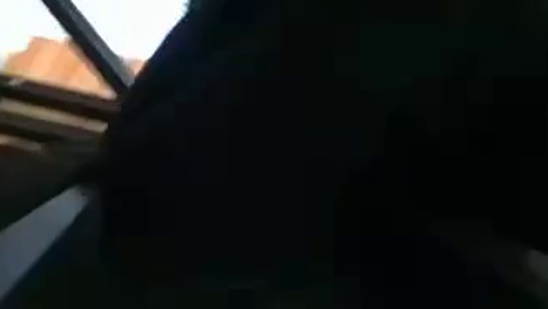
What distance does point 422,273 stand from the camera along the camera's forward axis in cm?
9.0

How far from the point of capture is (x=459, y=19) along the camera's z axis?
0.287 feet

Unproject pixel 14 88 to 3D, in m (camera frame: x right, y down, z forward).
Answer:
(-0.259, -0.065, 0.499)

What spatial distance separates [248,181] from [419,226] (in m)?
0.028

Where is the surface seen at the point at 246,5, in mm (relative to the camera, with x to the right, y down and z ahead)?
(-5, -25, 89)

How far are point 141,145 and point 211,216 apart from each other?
0.017 m

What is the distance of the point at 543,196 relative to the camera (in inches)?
3.81

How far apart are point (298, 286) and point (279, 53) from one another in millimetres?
40

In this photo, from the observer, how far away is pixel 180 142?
0.298 feet

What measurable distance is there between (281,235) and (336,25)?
36 mm

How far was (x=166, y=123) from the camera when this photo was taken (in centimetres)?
9.1

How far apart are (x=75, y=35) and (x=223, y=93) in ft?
1.199

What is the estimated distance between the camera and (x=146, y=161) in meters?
0.093

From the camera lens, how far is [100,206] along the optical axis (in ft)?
0.315

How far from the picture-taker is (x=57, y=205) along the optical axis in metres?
0.087

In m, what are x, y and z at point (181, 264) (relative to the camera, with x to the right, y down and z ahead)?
(-0.017, 0.019, 0.095)

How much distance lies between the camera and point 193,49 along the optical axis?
0.304 ft
